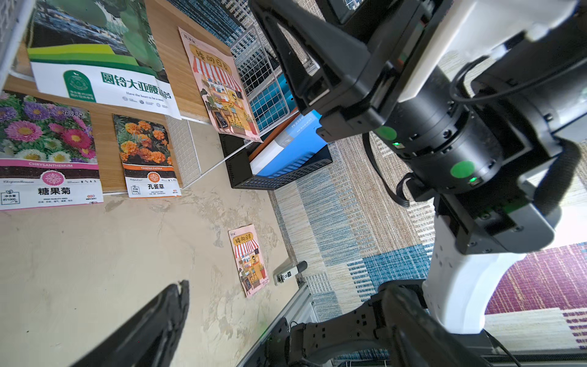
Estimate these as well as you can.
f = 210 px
1. Report the depth value at the surface at [338, 128].
approx. 13.9 cm
2. Report the depth value at the surface at [331, 53].
approx. 10.8 cm
3. Report the depth value at the surface at [472, 47].
approx. 10.1 cm
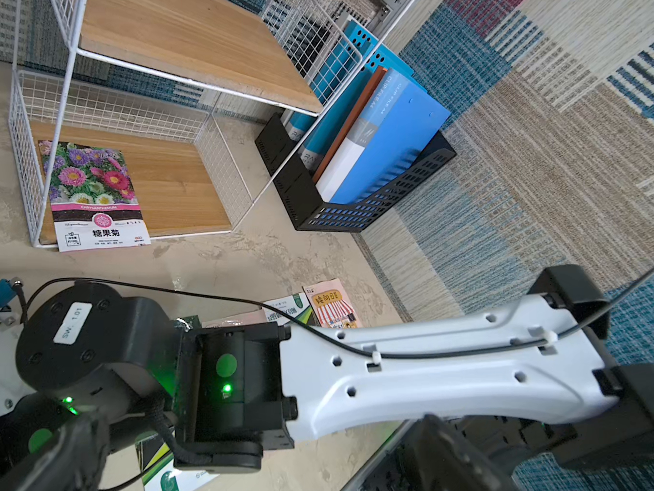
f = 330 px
4. Report the depth value at the surface at [105, 166].
approx. 42.9 cm
5. Report the depth value at the surface at [121, 474].
approx. 27.9 cm
6. Report the depth value at the surface at [88, 299].
approx. 15.3 cm
